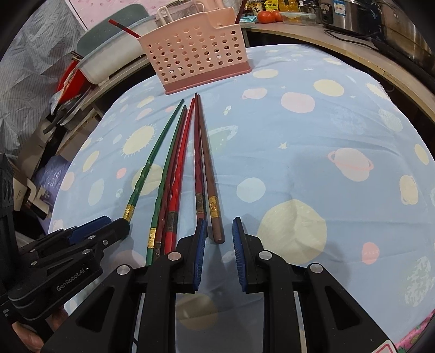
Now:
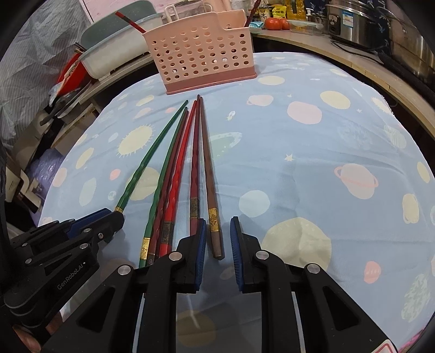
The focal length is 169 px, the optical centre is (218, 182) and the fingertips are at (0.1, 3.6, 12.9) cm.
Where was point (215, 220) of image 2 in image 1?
[214, 207]
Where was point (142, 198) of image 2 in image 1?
[148, 192]
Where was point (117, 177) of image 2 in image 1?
[123, 175]
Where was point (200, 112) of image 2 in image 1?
[198, 109]
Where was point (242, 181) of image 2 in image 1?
[239, 171]
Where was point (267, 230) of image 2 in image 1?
[264, 214]
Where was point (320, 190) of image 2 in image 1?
[314, 174]
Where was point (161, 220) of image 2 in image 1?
[165, 211]
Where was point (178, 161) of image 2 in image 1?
[179, 156]
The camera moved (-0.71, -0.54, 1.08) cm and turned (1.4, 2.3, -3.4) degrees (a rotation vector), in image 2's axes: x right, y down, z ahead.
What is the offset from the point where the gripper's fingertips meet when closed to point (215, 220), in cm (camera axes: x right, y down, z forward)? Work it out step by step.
Same point in image 1: (214, 207)
Lens distortion: small
Corrected for the turn = (214, 207) rotated by (-1.4, -2.3, 3.4) degrees = (206, 211)
Parallax in x = 206 - 215 = -9 px, too small to triangulate
Estimated depth ≈ 12.7 cm
Right of the camera = (x - centre x) × depth / focal length = (215 - 218) × 12.7 / 169 = -0.2 cm
Down from the camera = (y - centre y) × depth / focal length = (220 - 182) × 12.7 / 169 = 2.9 cm
From the fingertips = (right, down, depth) - fingertips = (-0.2, 2.9, 12.7) - (0.1, 3.6, 12.9) = (-0.3, -0.7, -0.2) cm
Between the fingers? yes
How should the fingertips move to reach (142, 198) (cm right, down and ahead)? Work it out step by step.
Same point in image 1: (148, 192)
Lens distortion: small
Corrected for the turn = (148, 192) rotated by (-1.4, -2.3, 3.4) degrees = (139, 192)
Parallax in y = 192 - 198 = -6 px, too small to triangulate
Estimated depth ≈ 16.1 cm
Right of the camera ≈ -7.8 cm
Down from the camera ≈ 1.6 cm
From the fingertips = (right, down, depth) - fingertips = (-7.8, 1.6, 16.1) - (0.1, 3.6, 12.9) = (-7.9, -2.0, 3.2) cm
Between the fingers? no
